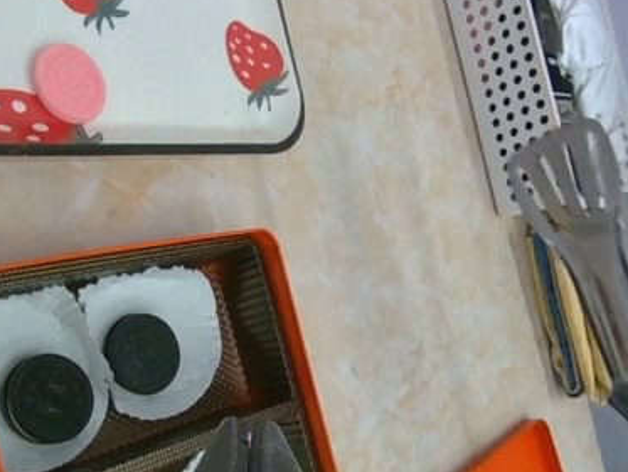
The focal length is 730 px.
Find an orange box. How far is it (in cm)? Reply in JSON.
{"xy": [270, 390], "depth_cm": 45.0}
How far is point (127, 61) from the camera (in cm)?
44.7
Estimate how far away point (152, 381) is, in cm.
41.0
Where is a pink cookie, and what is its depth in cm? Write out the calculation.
Pixel: (71, 88)
Opposite edges: (43, 49), (95, 117)
Apparent size = √((95 − 43)² + (117 − 49)²) = 86 px
Real size ≈ 4.5 cm
Depth = focal length × real size / apparent size = 730 × 4.5 / 86 = 38.2 cm
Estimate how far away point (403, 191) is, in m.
0.63
